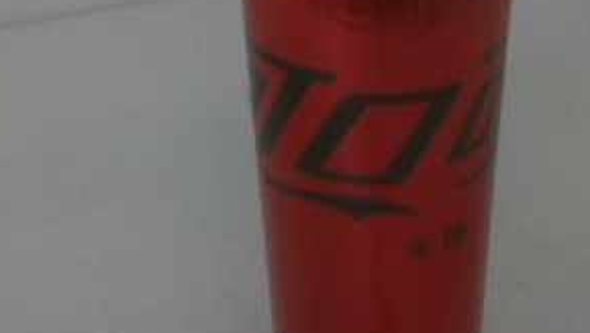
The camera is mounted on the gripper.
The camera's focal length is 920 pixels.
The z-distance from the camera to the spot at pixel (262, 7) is 17.8 centimetres.
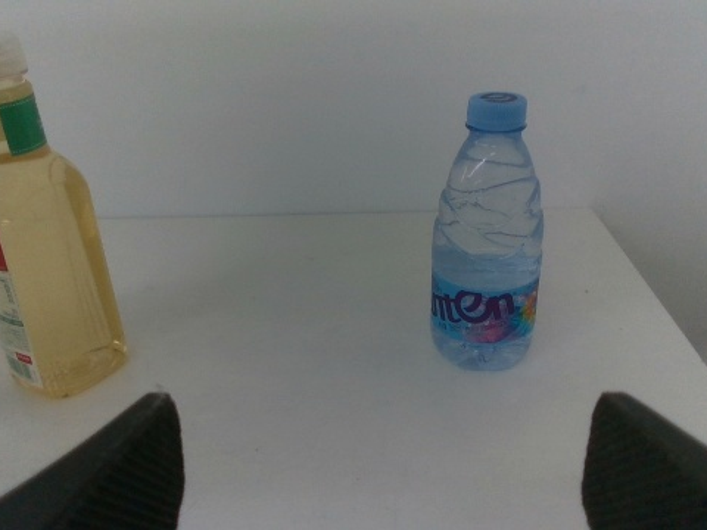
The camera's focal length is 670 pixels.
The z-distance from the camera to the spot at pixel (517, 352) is 40.8 centimetres.
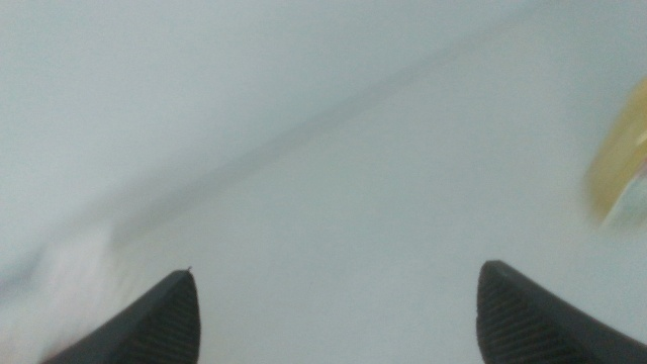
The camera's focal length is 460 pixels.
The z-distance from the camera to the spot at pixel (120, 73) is 37.0 centimetres.
